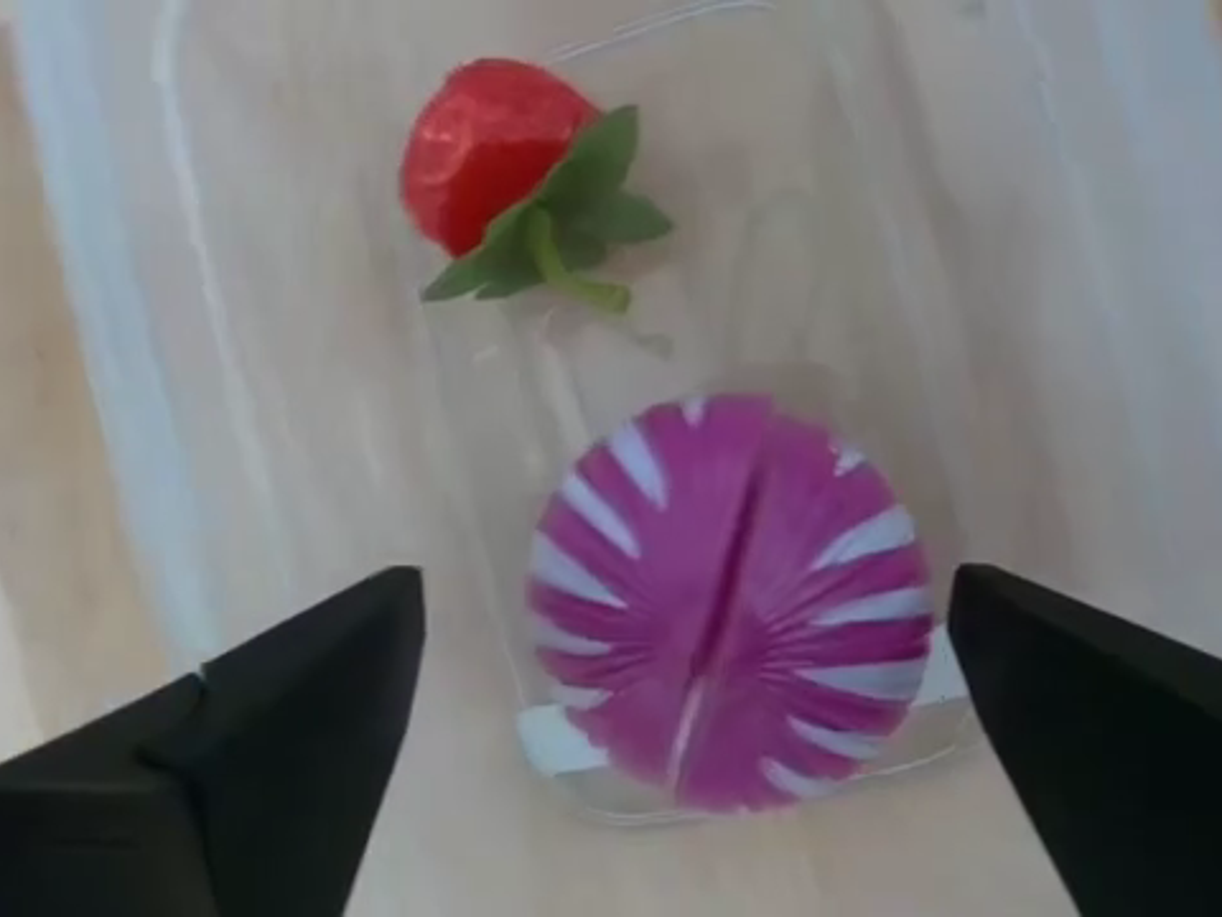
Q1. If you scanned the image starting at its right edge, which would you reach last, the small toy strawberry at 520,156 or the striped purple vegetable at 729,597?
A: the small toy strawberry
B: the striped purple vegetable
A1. A

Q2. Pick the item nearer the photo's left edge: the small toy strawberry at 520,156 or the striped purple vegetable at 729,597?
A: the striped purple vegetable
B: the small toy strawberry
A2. B

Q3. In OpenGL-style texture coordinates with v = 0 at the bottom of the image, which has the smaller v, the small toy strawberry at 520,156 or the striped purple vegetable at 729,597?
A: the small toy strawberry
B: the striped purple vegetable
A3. B

